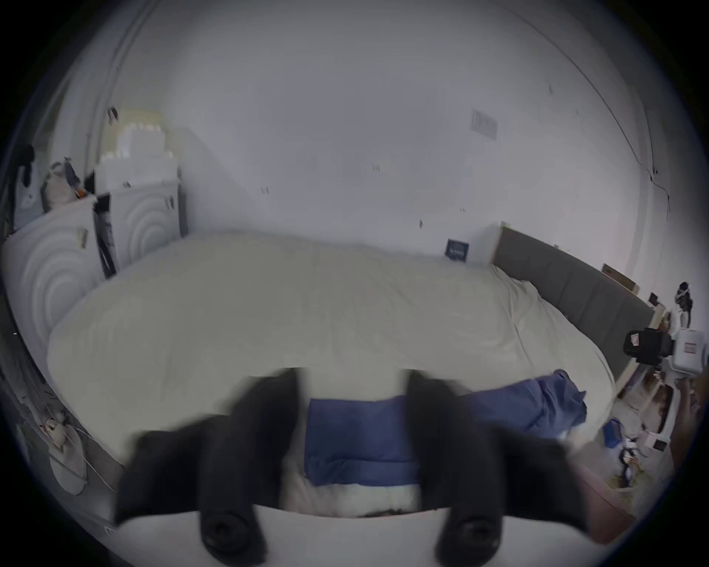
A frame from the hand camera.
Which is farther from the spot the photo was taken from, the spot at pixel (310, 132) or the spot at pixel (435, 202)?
The spot at pixel (435, 202) is the farther one.
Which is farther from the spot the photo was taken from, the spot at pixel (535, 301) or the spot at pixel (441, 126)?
The spot at pixel (441, 126) is the farther one.
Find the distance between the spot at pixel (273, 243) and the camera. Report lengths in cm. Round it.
Approximately 97 centimetres.
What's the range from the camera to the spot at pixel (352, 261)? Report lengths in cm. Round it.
Approximately 91 centimetres.
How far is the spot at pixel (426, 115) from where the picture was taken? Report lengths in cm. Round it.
94 centimetres from the camera.
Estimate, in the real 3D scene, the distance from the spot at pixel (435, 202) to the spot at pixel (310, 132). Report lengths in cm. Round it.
That's roughly 87 centimetres.
